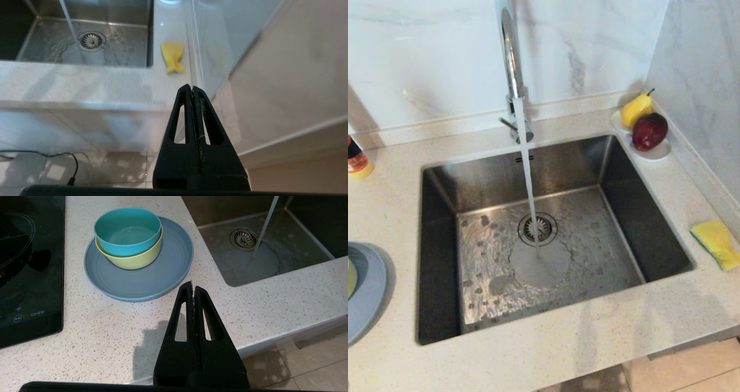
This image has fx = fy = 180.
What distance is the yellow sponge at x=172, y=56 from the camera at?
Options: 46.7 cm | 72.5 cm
46.7 cm
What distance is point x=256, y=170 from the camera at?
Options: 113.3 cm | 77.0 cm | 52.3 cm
113.3 cm
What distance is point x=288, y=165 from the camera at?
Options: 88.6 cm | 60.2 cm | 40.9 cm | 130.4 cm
88.6 cm
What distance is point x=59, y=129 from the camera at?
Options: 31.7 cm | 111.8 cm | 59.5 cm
59.5 cm
